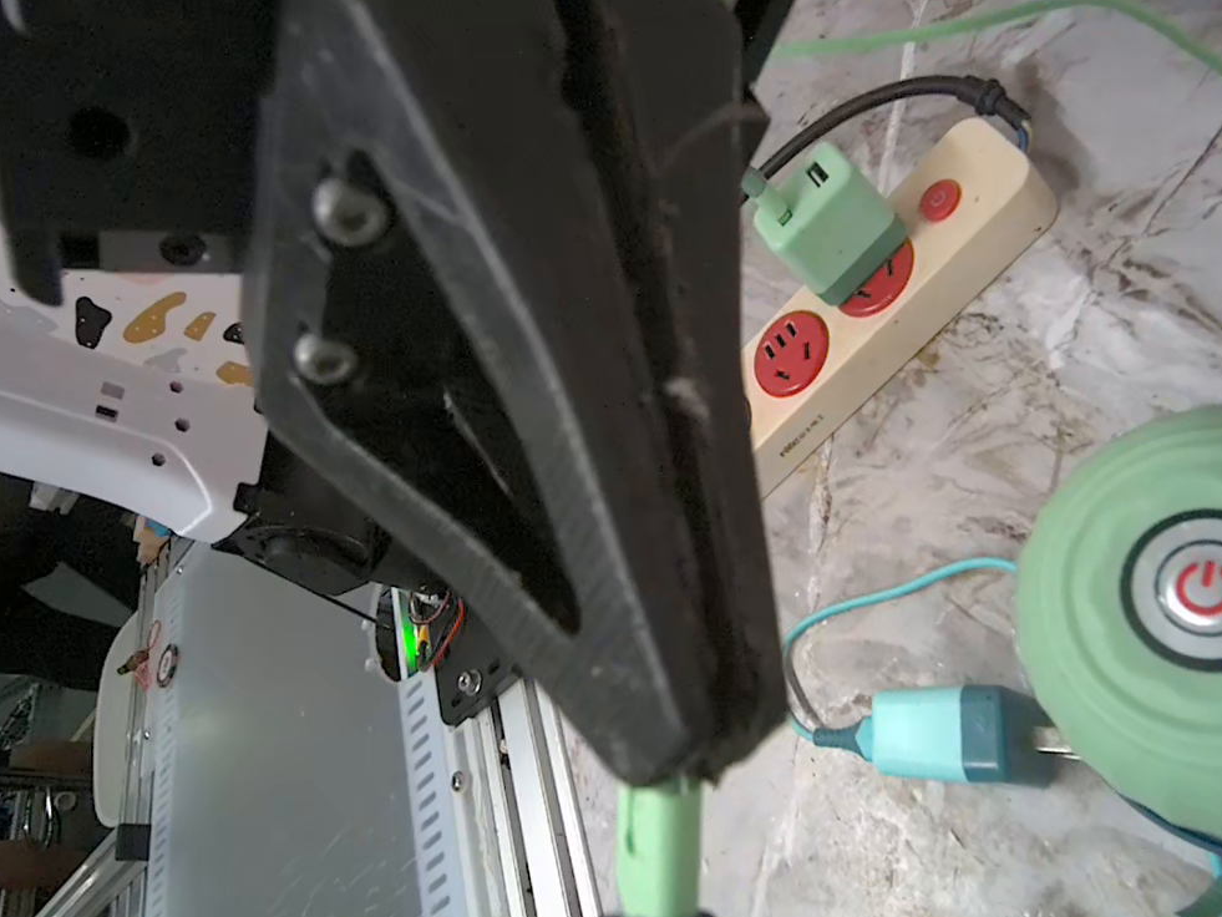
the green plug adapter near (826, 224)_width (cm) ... 4.8
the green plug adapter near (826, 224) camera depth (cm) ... 30.8
